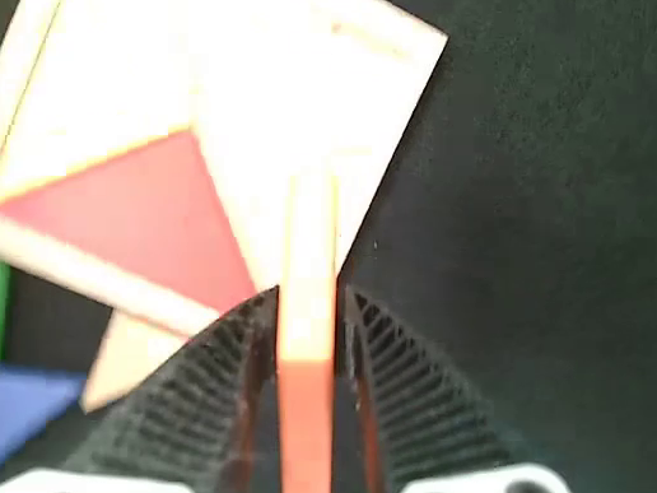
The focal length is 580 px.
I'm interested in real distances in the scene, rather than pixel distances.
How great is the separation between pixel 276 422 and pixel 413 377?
107 millimetres

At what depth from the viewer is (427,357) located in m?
0.106

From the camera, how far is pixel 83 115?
0.185 meters

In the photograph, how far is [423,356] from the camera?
0.106 m

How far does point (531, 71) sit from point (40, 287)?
176 millimetres

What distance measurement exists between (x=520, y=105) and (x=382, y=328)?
109 millimetres

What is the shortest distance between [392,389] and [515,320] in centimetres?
11.2

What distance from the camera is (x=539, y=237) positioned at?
194mm

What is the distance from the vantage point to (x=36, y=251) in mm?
187

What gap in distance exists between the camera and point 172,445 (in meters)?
0.087

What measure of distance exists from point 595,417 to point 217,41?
0.181 metres

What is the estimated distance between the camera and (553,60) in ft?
0.614

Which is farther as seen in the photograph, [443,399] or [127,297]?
[127,297]

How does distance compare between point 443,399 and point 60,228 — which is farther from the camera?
point 60,228

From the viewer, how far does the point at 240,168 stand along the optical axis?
0.188 meters

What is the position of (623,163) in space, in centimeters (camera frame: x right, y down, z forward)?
(9.9, -2.8, 19.2)

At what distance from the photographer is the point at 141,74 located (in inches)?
7.23

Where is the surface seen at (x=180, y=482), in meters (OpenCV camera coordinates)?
(-0.020, 0.032, 0.081)

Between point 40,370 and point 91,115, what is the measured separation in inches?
3.38

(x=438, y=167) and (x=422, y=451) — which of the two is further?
(x=438, y=167)

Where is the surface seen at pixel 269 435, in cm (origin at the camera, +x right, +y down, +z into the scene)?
(-2.0, 6.4, 20.1)
